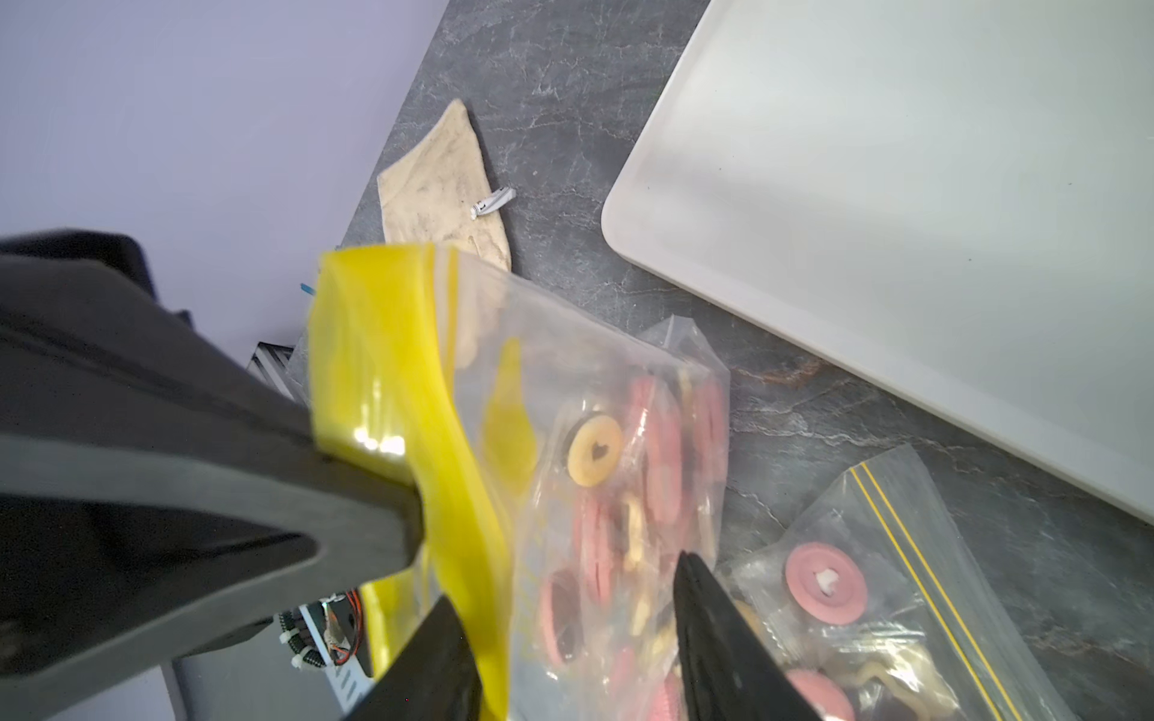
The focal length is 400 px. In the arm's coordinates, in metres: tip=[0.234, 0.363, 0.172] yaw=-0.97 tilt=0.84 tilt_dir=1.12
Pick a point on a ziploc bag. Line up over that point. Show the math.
Ziploc bag: pixel (879, 619)
Where the gripper would land: (716, 511)
Gap right in the picture ≈ 0.069 m
Gap up in the picture ≈ -0.036 m
Picture right, in the arm's axes = (cos(yaw), sin(yaw)) = (cos(-0.97), sin(-0.97)) = (0.565, -0.825)
Picture up, in the arm's axes = (-sin(yaw), cos(yaw)) = (0.825, 0.565)
Move = gap right * picture right + gap up * picture up = 0.069 * (0.565, -0.825) + (-0.036) * (0.825, 0.565) = (0.009, -0.077) m
New position = tip + move = (0.234, 0.363) + (0.009, -0.077) = (0.243, 0.286) m
Length of the move = sqrt(0.009^2 + (-0.077)^2) = 0.078 m
Lined up before the move (within 0.02 m)? 0.078 >= 0.02, so no
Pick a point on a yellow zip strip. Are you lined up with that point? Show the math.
Yellow zip strip: pixel (863, 464)
Where the gripper would land: (716, 511)
Gap right in the picture ≈ 0.072 m
Gap up in the picture ≈ 0.025 m
Picture right, in the arm's axes = (cos(yaw), sin(yaw)) = (cos(-0.97), sin(-0.97)) = (0.565, -0.825)
Picture up, in the arm's axes = (-sin(yaw), cos(yaw)) = (0.825, 0.565)
Move = gap right * picture right + gap up * picture up = 0.072 * (0.565, -0.825) + 0.025 * (0.825, 0.565) = (0.061, -0.045) m
New position = tip + move = (0.234, 0.363) + (0.061, -0.045) = (0.295, 0.318) m
Length of the move = sqrt(0.061^2 + (-0.045)^2) = 0.076 m
Lined up (within 0.02 m)? 0.076 >= 0.02, so no
